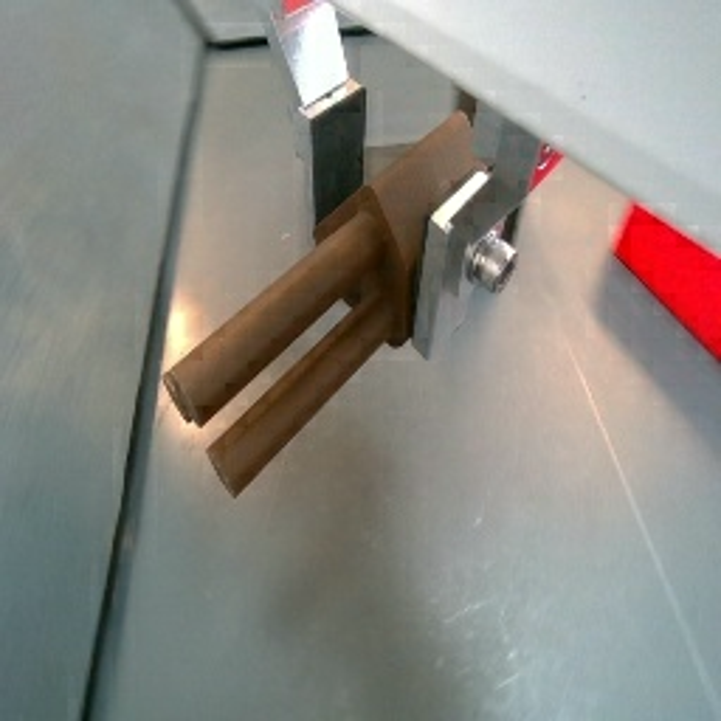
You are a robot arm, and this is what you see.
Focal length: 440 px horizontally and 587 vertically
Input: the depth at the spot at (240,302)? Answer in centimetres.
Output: Its depth is about 28.7 centimetres.
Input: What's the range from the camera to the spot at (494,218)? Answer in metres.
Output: Around 0.111 metres.
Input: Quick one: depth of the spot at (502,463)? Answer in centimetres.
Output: Depth: 22.6 centimetres.
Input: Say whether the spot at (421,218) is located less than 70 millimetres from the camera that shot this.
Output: No.
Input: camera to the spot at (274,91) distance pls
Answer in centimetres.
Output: Looks like 41.5 centimetres.
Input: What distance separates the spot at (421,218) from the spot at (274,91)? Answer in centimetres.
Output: approx 34.4 centimetres
